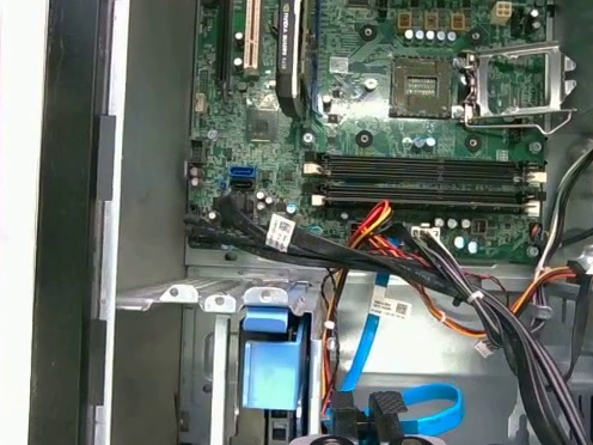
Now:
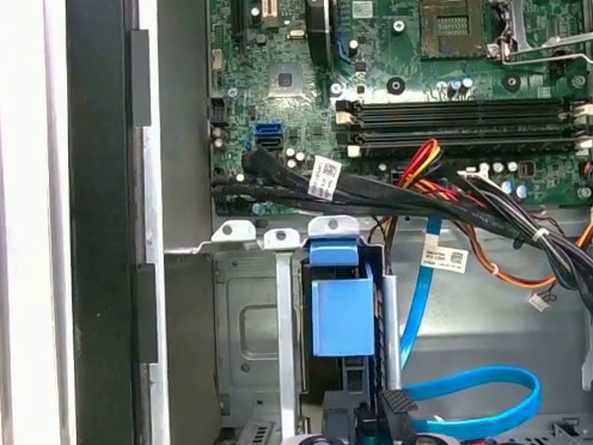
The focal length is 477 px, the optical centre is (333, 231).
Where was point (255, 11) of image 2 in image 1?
[237, 61]
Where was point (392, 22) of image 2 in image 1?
[366, 79]
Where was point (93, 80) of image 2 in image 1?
[64, 160]
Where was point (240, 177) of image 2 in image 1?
[212, 215]
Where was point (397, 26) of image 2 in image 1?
[370, 84]
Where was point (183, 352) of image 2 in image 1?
[143, 378]
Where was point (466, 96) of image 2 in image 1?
[429, 153]
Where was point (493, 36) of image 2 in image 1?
[458, 99]
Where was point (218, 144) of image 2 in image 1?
[194, 182]
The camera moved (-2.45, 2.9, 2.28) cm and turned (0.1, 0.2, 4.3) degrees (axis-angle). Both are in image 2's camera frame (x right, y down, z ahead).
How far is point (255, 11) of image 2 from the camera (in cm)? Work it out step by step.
Same point in image 1: (237, 61)
Lens distortion: small
Corrected for the turn = (237, 61) rotated by (-0.1, -0.2, -4.3) degrees = (223, 70)
Disparity in y = 70 - 11 = 59 px
Pixels from centre = 70 - 231 = -161 px
Depth = (focal length * move down - pixels from centre * move ahead) / disparity = (477 * 2.9 - (-161) * 2.28) / 59 = (1383.3 - (-367.08)) / 59 = 1750.38 / 59 = 29.7 cm
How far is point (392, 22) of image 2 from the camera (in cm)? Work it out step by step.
Same point in image 1: (366, 79)
Lens distortion: small
Corrected for the turn = (366, 79) rotated by (-0.1, -0.2, -4.3) degrees = (353, 78)
Disparity in y = 78 - 22 = 56 px
Pixels from centre = 78 - 231 = -153 px
Depth = (focal length * move down - pixels from centre * move ahead) / disparity = (477 * 2.9 - (-153) * 2.28) / 56 = (1383.3 - (-348.84)) / 56 = 1732.14 / 56 = 30.9 cm
